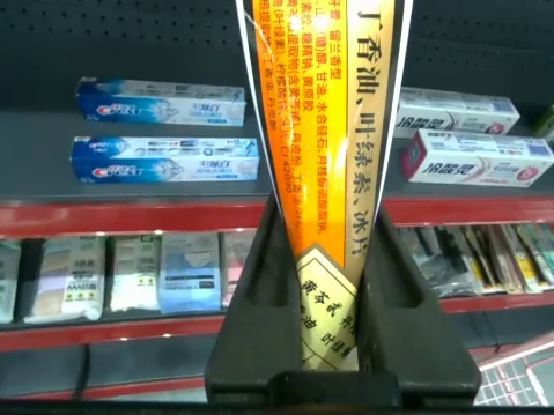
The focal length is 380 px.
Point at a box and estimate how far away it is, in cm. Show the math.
Position in the image: (117, 101)
Edges: (76, 98), (244, 107)
Size in the image = sqrt((244 - 76)**2 + (107 - 98)**2) = 168 px
Real size ~ 20.1 cm
Depth = focal length * real size / size in the image = 380 * 20.1 / 168 = 45.5 cm
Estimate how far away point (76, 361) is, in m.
1.04
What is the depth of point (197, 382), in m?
1.07
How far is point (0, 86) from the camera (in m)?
0.49
